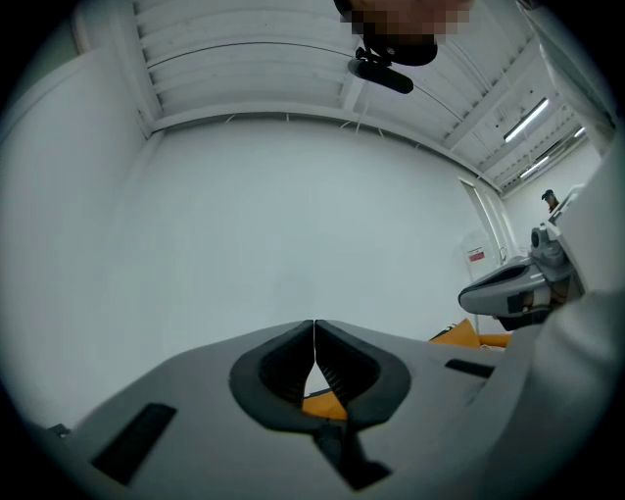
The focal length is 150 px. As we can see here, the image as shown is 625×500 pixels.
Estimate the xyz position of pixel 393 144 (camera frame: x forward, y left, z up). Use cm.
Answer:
(137.4, -93.4, 122.4)

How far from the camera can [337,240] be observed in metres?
0.83

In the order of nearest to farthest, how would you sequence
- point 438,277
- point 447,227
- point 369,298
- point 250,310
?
point 250,310 < point 369,298 < point 438,277 < point 447,227

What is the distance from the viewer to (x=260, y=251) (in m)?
0.72

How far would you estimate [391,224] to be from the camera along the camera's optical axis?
3.137 ft

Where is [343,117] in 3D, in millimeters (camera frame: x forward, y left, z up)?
(1130, -297, 1285)

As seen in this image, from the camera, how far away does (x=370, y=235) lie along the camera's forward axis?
2.914ft

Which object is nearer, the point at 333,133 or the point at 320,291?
the point at 320,291

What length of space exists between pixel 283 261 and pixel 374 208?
0.72 m

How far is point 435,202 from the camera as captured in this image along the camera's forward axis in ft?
3.89

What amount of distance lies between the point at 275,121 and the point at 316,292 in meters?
1.51

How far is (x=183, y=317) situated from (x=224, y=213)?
576 mm

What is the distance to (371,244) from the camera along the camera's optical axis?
2.848 ft

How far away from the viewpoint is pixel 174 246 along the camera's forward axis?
621mm

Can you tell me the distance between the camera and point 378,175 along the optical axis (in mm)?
1103

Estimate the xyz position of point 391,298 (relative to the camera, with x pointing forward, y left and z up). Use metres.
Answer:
(0.773, -0.456, -0.281)

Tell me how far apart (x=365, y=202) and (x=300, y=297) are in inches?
30.08

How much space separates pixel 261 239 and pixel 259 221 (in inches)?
4.42

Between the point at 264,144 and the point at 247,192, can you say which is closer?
the point at 247,192

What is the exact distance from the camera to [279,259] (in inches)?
28.66

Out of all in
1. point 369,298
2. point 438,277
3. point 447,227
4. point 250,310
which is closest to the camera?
point 250,310

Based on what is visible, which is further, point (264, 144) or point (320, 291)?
point (264, 144)

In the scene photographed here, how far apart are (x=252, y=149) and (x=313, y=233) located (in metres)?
0.81
